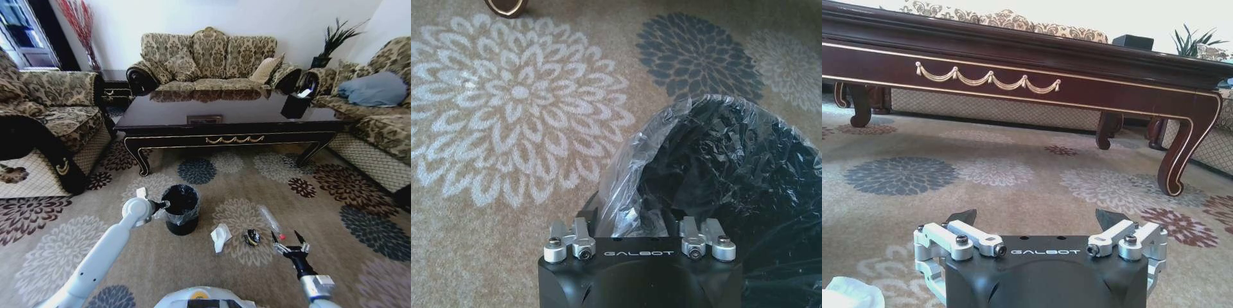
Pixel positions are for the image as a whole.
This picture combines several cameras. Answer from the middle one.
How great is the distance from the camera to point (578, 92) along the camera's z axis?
1.703 feet

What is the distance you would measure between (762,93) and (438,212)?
0.774 meters

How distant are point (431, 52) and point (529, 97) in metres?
0.194

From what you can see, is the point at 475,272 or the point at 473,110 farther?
the point at 473,110

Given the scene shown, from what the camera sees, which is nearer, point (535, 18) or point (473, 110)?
point (473, 110)

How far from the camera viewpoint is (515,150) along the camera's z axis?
43.1cm

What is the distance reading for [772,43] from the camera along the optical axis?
2.664 feet

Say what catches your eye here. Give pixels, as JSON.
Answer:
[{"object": "puffed liner", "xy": [623, 186]}]

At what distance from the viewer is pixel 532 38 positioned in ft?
1.784

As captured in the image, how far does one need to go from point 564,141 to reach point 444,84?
0.766 ft

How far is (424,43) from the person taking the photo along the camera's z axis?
467 millimetres

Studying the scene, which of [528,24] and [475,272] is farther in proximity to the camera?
[528,24]

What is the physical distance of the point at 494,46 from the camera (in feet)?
1.664

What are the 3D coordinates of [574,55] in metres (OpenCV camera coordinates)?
(-0.095, -0.226, 0.557)

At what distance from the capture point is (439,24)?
1.618 feet

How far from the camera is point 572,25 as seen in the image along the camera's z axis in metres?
0.594

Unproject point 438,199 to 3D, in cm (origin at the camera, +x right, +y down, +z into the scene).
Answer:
(-26.2, 6.2, 36.7)

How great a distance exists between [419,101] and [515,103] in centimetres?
15.1
